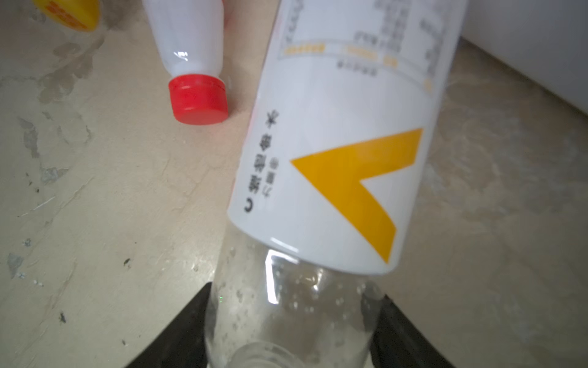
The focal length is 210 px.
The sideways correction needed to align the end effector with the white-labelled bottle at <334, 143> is 1 cm right.
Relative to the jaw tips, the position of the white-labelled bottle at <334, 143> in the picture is higher.
